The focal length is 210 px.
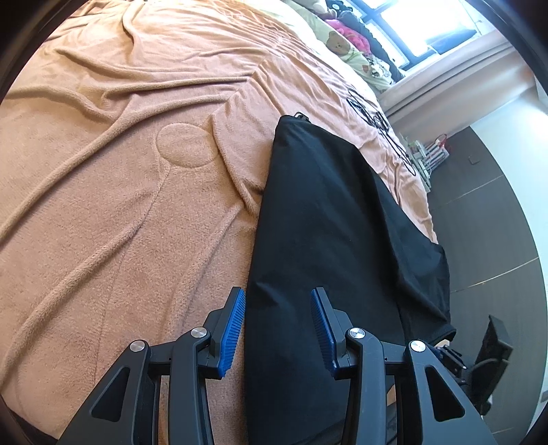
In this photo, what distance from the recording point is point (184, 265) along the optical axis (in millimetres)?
118

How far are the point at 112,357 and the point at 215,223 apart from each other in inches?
4.32

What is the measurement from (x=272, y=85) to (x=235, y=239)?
0.936 feet

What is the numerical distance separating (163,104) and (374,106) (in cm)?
88.6

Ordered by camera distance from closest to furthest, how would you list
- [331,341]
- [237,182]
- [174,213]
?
[331,341] < [174,213] < [237,182]

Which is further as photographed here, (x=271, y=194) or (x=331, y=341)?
(x=271, y=194)

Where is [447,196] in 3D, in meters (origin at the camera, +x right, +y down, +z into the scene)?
(1.397, -0.333, 1.268)

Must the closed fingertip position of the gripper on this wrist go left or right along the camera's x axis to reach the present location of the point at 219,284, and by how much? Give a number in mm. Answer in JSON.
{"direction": "left", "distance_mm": 35}

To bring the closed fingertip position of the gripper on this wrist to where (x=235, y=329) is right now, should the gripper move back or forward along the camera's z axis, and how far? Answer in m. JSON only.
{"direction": "back", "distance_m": 0.045}

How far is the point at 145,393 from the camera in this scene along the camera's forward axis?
4.4 cm

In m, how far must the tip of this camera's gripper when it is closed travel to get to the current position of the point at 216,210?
0.070

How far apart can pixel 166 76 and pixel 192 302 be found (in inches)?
8.64

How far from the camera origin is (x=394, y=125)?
1.303 meters

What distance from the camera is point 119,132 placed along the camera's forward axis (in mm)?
106

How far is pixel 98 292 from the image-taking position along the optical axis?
8.0cm

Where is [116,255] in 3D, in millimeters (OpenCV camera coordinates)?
(-89, 10, 94)

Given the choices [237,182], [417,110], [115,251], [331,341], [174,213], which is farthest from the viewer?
[417,110]

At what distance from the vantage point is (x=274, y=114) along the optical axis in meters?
0.243

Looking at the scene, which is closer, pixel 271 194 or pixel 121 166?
pixel 121 166

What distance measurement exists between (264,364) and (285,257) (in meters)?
0.070

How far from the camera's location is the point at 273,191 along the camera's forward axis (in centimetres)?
16.2

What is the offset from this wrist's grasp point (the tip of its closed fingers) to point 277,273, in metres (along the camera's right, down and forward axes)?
(0.002, -0.011, 0.005)

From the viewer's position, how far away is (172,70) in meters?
0.164

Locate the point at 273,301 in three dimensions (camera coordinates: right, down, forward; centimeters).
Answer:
(-0.1, 3.9, 12.5)

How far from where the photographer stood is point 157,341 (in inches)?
3.57

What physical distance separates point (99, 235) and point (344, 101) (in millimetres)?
538

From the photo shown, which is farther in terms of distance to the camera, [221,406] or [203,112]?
[203,112]
